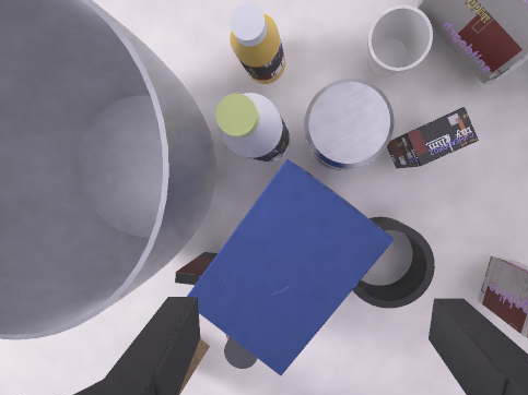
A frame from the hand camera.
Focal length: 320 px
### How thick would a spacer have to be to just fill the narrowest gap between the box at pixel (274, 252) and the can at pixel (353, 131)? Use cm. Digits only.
1.5

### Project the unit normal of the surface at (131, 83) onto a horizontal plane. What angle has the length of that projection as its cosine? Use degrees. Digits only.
21

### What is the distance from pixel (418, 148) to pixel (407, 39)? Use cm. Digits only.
14.3

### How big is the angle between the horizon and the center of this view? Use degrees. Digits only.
80

